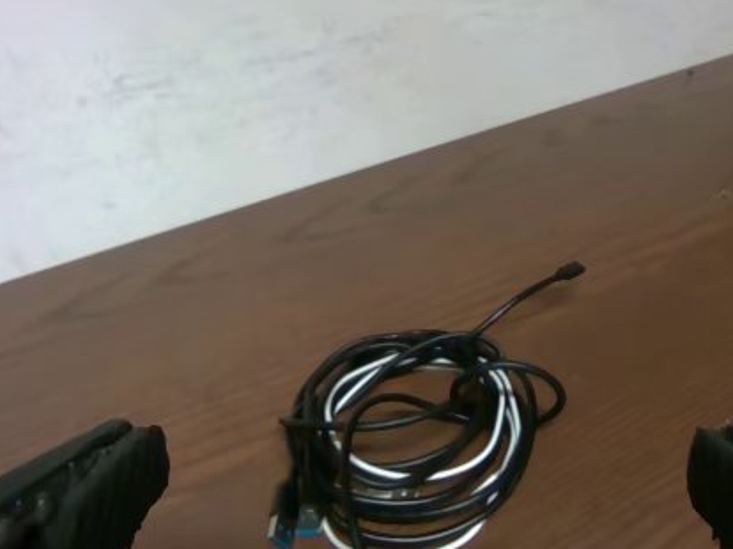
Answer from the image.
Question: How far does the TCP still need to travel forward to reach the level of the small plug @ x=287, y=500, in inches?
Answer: 5.2in

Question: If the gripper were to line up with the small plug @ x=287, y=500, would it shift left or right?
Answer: left

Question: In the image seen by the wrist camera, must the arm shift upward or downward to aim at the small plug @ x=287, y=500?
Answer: down

